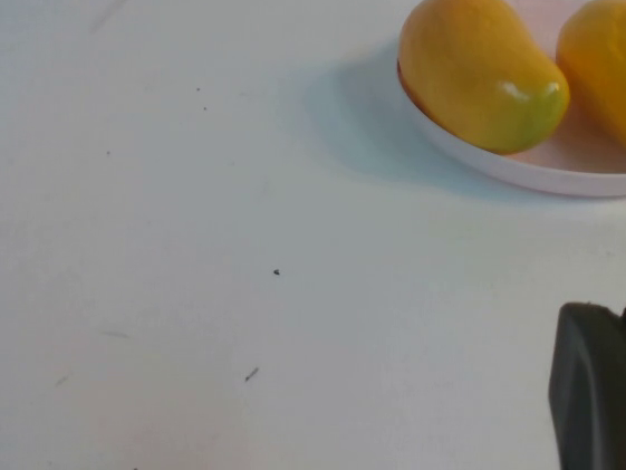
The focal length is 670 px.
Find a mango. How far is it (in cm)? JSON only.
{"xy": [474, 70], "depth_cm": 30.0}
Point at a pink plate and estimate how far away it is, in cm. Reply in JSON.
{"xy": [578, 162], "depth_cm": 33.2}
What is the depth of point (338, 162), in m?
0.34
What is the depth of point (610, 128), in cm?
32.4
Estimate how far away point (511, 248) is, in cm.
29.6
